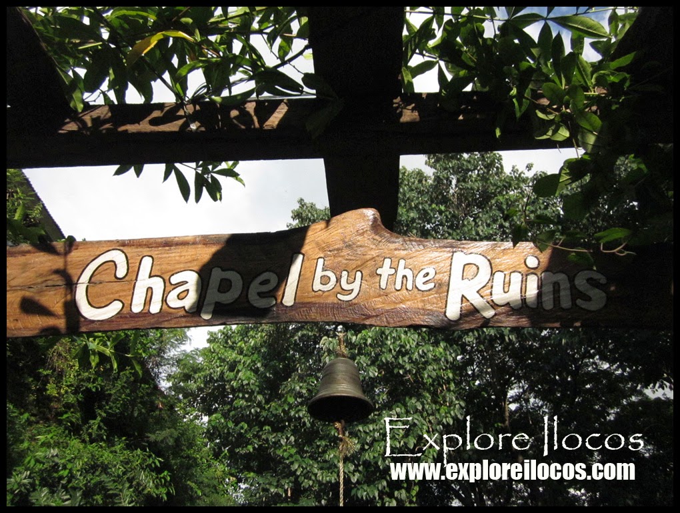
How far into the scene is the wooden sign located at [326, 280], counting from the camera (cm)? 227.8 centimetres
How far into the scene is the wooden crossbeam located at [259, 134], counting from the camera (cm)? 232.5 centimetres
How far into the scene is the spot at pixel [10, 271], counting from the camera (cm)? 235.7 centimetres
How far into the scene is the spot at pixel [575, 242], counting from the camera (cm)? 226.8 centimetres
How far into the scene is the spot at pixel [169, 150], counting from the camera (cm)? 236.1 centimetres
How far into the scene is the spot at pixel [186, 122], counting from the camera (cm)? 232.4 centimetres
